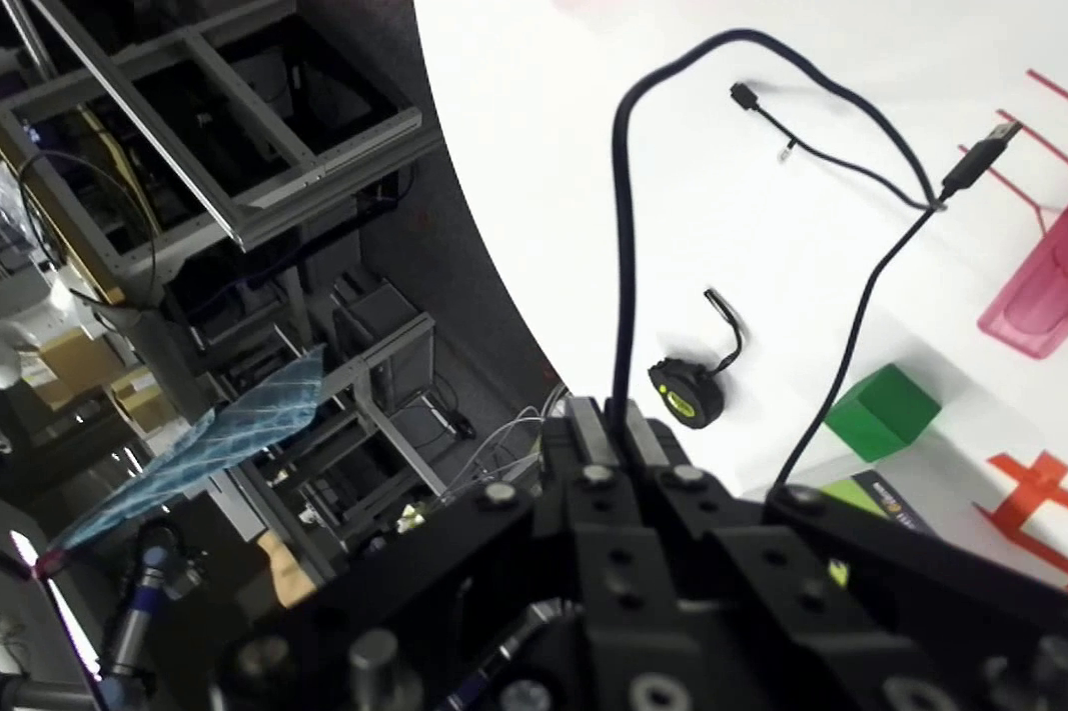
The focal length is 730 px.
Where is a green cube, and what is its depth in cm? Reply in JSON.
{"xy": [882, 413], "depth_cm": 57.3}
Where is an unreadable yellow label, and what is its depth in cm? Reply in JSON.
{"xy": [681, 403], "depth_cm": 82.2}
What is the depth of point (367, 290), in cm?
518.8
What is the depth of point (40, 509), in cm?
558.4
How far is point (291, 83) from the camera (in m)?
3.811
